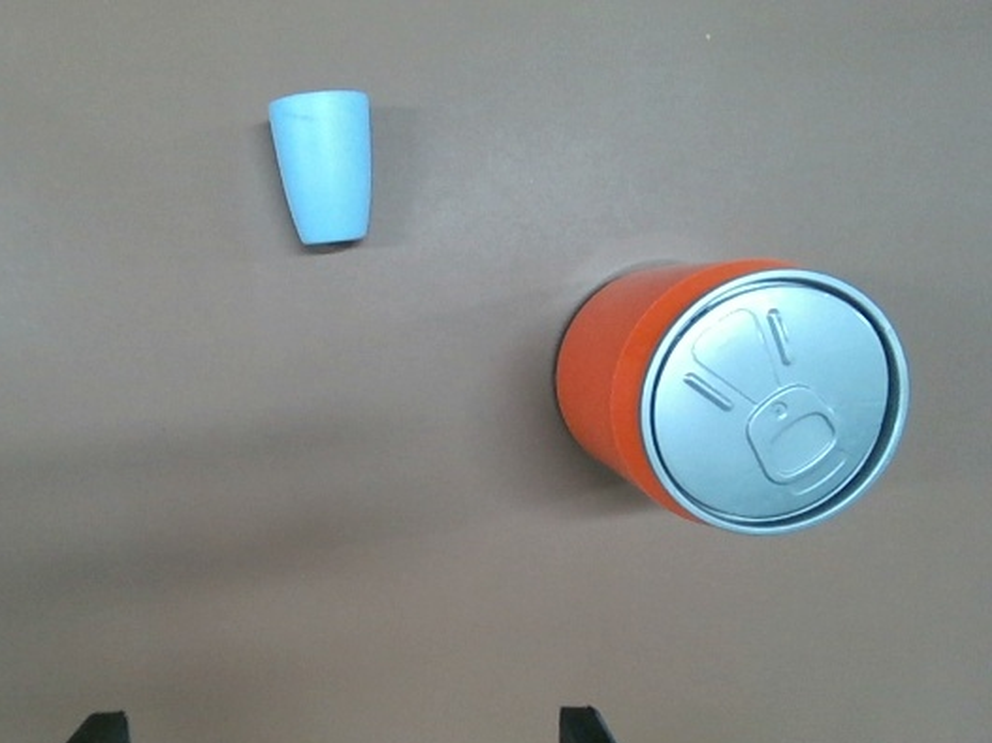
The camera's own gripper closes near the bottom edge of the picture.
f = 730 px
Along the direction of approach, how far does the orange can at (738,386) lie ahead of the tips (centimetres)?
28.5 centimeters
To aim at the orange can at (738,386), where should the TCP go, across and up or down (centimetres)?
22.3 centimeters right, 6.8 centimeters up
